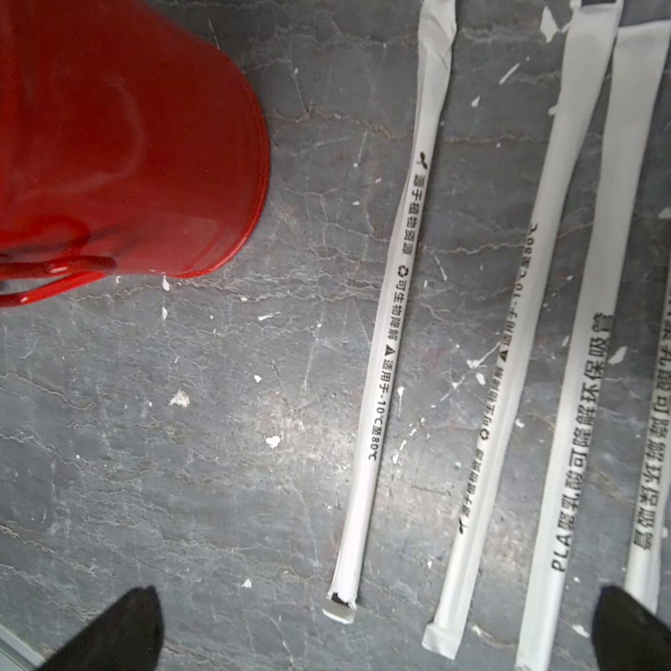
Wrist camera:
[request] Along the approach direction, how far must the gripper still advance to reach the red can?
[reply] Approximately 5.0 centimeters
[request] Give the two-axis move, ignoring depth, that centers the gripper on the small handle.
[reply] 8.3 centimeters left, 5.2 centimeters up
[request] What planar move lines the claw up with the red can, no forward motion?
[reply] 7.6 centimeters left, 8.1 centimeters up
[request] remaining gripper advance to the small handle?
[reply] Approximately 5.7 centimeters
